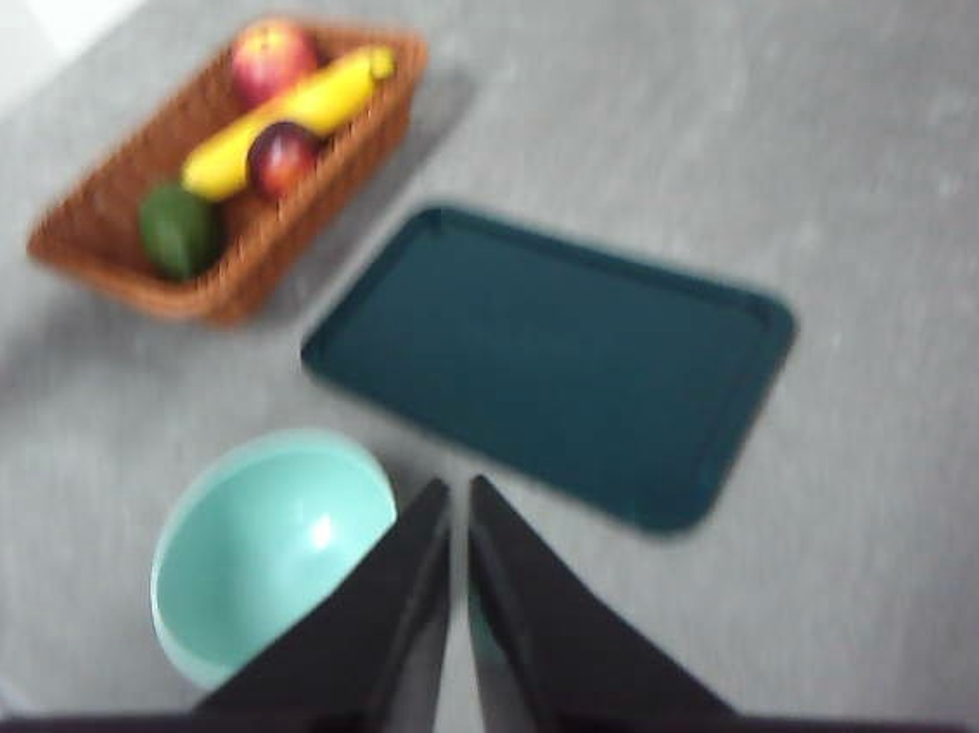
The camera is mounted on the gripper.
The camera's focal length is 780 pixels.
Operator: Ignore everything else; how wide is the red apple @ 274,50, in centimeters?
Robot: roughly 6.9cm
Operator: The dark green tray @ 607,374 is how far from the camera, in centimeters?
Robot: roughly 44.0cm
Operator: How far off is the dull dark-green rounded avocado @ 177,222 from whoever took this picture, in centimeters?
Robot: roughly 53.5cm
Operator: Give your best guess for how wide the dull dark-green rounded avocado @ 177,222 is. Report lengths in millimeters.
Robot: roughly 56mm
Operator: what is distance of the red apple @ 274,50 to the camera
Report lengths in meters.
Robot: roughly 0.606m
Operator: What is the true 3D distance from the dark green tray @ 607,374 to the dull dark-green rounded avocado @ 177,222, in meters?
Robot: roughly 0.308m
